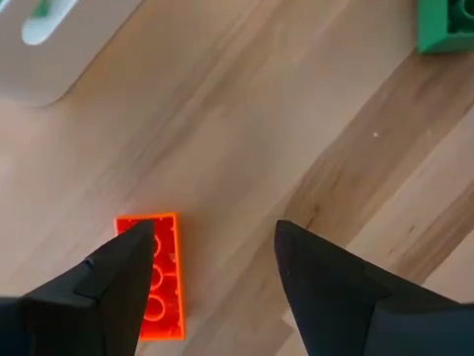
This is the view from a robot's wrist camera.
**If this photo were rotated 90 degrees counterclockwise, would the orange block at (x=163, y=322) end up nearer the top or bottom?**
bottom

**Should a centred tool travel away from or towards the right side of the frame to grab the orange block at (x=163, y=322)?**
away from

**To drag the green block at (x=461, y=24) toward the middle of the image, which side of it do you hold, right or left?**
left

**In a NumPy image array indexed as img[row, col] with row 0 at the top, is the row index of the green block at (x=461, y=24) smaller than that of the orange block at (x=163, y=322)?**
yes

